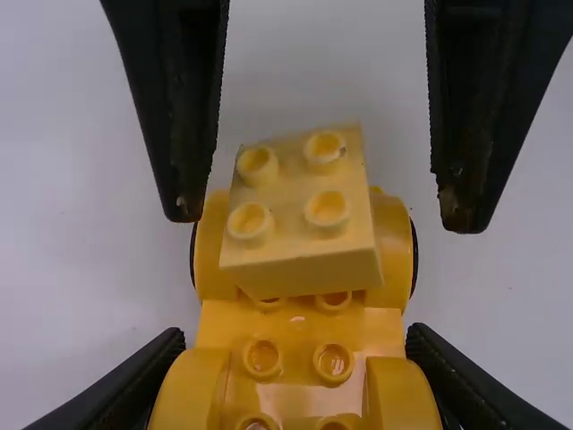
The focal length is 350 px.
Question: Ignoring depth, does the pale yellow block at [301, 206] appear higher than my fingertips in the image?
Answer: Yes.

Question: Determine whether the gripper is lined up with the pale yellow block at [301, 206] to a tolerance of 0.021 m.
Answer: No.

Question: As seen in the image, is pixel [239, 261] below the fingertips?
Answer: No.

